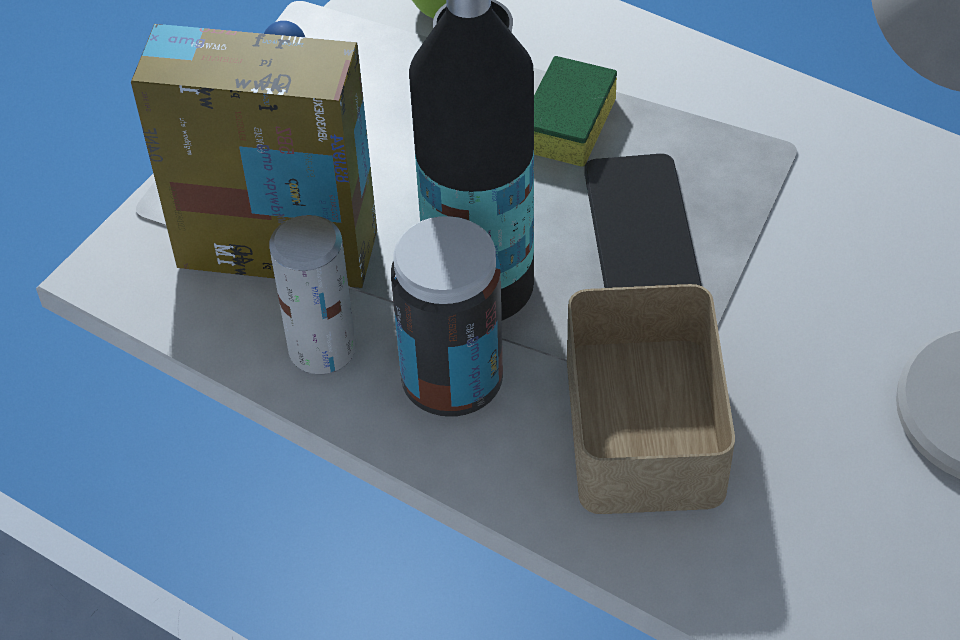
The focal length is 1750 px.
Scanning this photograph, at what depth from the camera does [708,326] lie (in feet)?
4.337

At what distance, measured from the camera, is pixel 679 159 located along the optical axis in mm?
1489

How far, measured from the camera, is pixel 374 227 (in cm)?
143.2

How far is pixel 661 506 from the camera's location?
1266 millimetres

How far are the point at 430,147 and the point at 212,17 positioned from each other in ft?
6.091

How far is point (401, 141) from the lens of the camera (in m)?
1.511

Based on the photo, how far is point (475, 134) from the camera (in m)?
1.216

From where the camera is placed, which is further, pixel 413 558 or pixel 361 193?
pixel 413 558

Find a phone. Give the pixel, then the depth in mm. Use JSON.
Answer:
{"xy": [640, 222], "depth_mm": 1435}

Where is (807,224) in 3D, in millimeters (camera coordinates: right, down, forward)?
(271, -79, 1444)

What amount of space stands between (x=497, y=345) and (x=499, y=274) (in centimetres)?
6.9

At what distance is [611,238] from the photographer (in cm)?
142.5

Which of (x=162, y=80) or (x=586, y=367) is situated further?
(x=586, y=367)

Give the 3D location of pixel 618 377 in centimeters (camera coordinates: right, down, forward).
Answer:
(10.7, 4.4, 134.3)

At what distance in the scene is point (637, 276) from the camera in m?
1.399

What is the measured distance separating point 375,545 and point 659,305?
1.095m

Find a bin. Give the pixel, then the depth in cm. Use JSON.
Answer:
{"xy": [648, 399], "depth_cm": 133.0}

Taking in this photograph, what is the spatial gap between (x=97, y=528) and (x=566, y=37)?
3.672 ft
